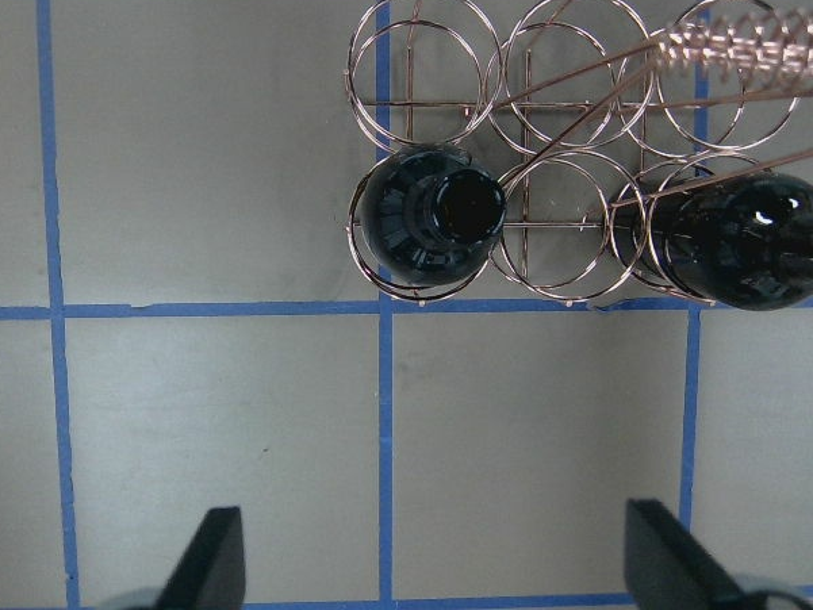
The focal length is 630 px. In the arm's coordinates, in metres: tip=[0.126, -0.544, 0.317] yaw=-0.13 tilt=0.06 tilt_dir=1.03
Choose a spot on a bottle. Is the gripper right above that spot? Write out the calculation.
Bottle: pixel (432, 207)
Going straight down, the gripper lands at: (390, 346)
Gap right in the picture ≈ 0.007 m
Gap up in the picture ≈ 0.084 m
Picture right, in the arm's axes = (cos(yaw), sin(yaw)) = (cos(-0.13), sin(-0.13)) = (0.992, -0.130)
Picture up, in the arm's axes = (-sin(yaw), cos(yaw)) = (0.130, 0.992)
Move = gap right × picture right + gap up × picture up = 0.007 × (0.992, -0.130) + 0.084 × (0.130, 0.992) = (0.018, 0.082) m
New position = tip + move = (0.126, -0.544) + (0.018, 0.082) = (0.144, -0.462) m
Length of the move = √(0.018² + 0.082²) = 0.084 m
Lined up (within 0.02 m)? 0.084 ≥ 0.02, so no
